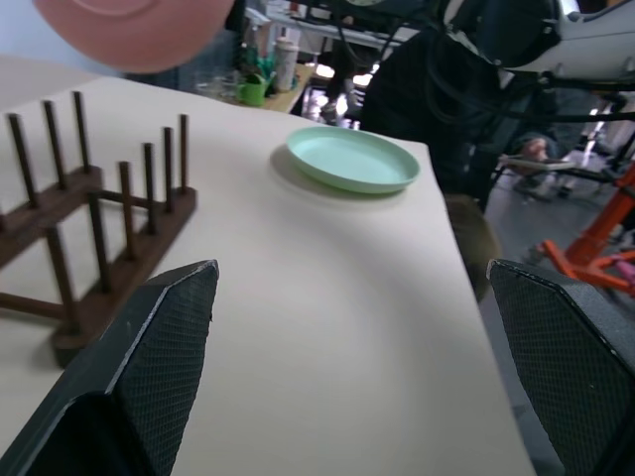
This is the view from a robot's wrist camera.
<question>what is distance between the spot at (388, 334) and the green plate at pixel (353, 159)
a. 62.3cm
b. 109.0cm
c. 35.6cm
d. 190.9cm</question>
<answer>c</answer>
<question>nearer the camera? the green plate at pixel (353, 159) or the spot at (64, 298)
a. the green plate at pixel (353, 159)
b. the spot at (64, 298)</question>
<answer>b</answer>
<question>Say which is more distant from the camera: the spot at (388, 334) or the spot at (57, 326).
a. the spot at (57, 326)
b. the spot at (388, 334)</question>
<answer>b</answer>
<question>what is distance of the spot at (29, 224) to the camera
a. 45.7cm
b. 31.3cm</question>
<answer>b</answer>
<question>distance from camera to the spot at (250, 181)?
a. 47.6cm
b. 104.0cm</question>
<answer>a</answer>
<question>Find the depth of the spot at (31, 242).
a. 11.6cm
b. 51.2cm
c. 19.1cm
d. 31.3cm</question>
<answer>d</answer>
<question>I'm checking: the spot at (531, 346) further than 4cm from the camera?
a. No
b. Yes</question>
<answer>b</answer>
<question>what's the real distance the spot at (531, 346) to the spot at (29, 224)
a. 36.4cm
b. 13.0cm
c. 21.7cm</question>
<answer>a</answer>
